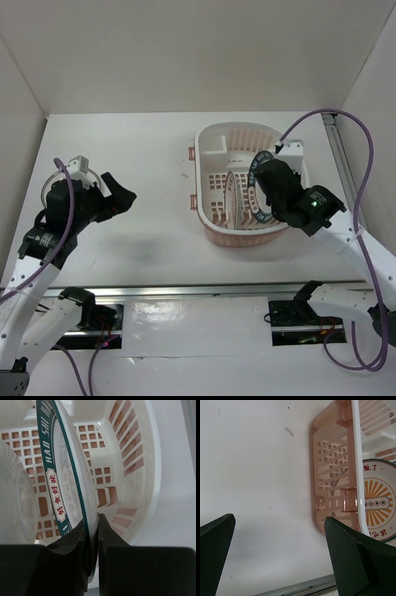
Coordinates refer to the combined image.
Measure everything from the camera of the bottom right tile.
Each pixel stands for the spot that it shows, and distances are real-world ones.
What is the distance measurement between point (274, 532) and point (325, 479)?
17.2cm

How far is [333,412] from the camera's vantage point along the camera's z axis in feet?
1.159

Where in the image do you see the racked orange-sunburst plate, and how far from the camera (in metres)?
(379, 504), 0.395 metres

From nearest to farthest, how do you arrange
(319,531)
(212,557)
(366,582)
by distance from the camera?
(366,582)
(212,557)
(319,531)

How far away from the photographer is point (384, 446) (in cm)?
56.5

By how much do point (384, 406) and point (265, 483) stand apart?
395 mm

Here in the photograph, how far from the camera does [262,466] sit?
0.374 m

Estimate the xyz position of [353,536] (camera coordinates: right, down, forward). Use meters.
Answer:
(0.031, 0.022, 0.096)

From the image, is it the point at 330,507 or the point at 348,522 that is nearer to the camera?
the point at 348,522

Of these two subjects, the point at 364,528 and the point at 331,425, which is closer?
the point at 364,528

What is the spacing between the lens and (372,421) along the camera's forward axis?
527mm

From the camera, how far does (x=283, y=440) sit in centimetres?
41.7

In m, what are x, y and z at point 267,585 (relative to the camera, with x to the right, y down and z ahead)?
(-0.066, 0.190, 0.357)

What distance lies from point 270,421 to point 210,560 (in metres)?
0.374

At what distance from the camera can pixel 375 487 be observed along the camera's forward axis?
0.402m

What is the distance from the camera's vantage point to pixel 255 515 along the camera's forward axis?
1.161 feet

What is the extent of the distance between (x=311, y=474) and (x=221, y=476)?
235 millimetres

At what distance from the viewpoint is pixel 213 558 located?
105 millimetres
